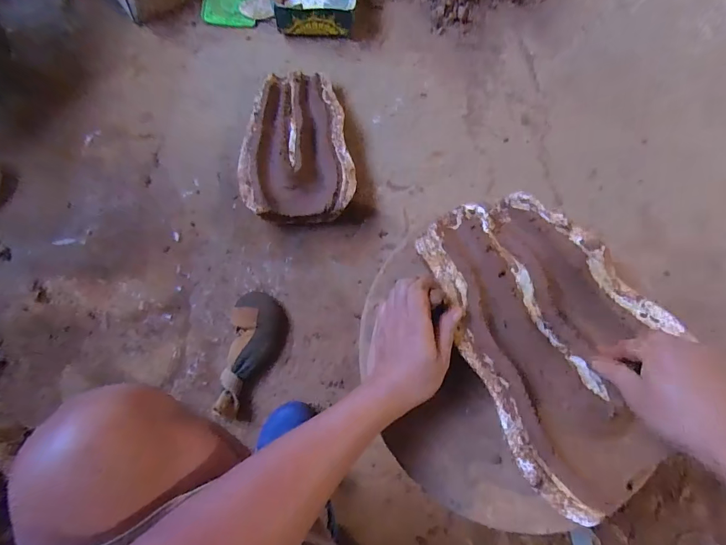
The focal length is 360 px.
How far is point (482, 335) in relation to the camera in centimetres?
41.7

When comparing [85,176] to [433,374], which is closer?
[433,374]

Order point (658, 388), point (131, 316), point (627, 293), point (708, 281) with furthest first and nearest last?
point (708, 281), point (131, 316), point (627, 293), point (658, 388)

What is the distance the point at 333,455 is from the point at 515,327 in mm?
246

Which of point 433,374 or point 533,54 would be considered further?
point 533,54

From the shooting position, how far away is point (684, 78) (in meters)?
0.913

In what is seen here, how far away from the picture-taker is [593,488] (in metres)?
0.383

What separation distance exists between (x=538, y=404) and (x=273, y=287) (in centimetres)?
52.0

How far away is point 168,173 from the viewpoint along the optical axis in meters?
0.784

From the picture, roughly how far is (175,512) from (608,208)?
94.6 cm

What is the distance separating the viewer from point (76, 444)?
277 mm

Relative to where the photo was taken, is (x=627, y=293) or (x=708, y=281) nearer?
(x=627, y=293)

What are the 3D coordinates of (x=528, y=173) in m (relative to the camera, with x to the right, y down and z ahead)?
(0.378, -0.227, 0.831)

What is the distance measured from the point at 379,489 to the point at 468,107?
32.79 inches

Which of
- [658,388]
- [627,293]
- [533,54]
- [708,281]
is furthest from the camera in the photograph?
[533,54]

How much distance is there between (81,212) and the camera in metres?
0.739

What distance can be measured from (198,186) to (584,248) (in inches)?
28.62

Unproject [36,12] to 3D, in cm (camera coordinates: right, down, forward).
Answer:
(-77.1, -61.4, 86.0)

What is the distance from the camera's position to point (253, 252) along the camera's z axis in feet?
2.466

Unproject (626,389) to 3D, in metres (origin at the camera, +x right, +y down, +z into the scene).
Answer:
(0.253, 0.112, 0.349)

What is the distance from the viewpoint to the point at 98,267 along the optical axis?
0.741 metres

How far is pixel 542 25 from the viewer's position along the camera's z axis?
2.980 feet

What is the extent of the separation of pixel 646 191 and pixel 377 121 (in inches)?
24.70
